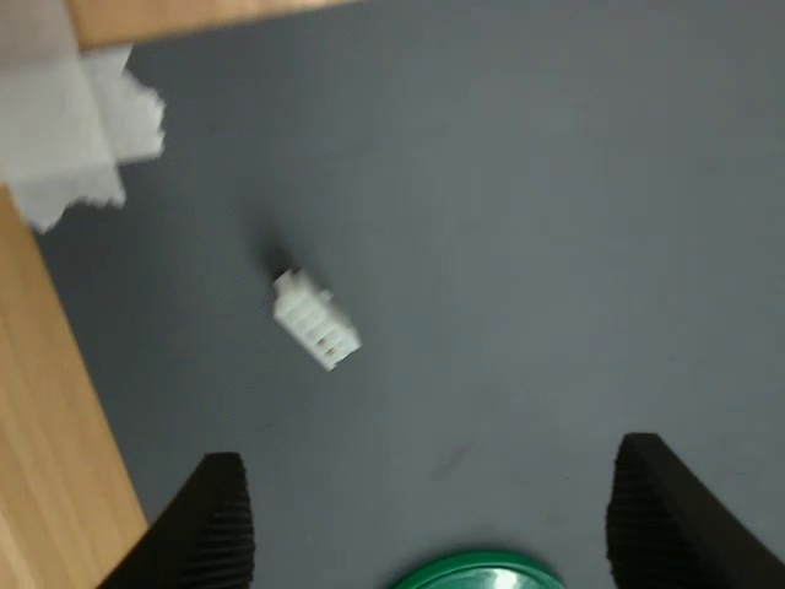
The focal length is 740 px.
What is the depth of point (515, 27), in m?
0.22
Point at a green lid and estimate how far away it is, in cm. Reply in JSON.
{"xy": [472, 569], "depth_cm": 13.8}
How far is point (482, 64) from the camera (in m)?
0.22
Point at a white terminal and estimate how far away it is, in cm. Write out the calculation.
Location: (307, 312)
Edges: (276, 280), (351, 353)
Size in pixels = sqrt((351 - 276)**2 + (353 - 280)**2) = 105 px
Actual size ~ 3.2 cm
Depth = focal length * actual size / size in pixels = 740 * 3.2 / 105 = 22.6 cm
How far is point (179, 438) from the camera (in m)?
0.25
